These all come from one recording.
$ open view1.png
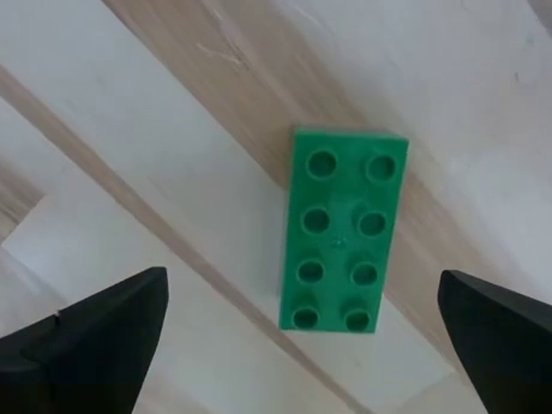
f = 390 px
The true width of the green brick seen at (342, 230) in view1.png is 3.1 centimeters.
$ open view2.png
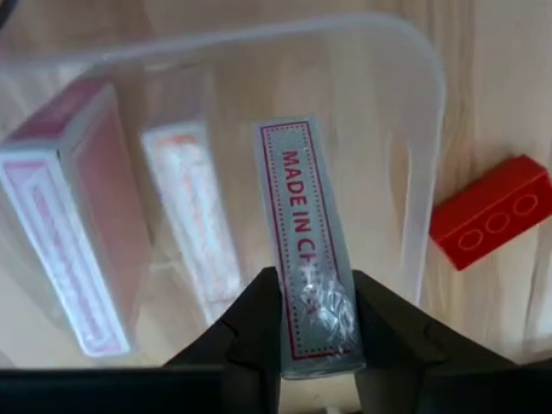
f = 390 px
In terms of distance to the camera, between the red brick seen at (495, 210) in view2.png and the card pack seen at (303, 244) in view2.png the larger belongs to the red brick.
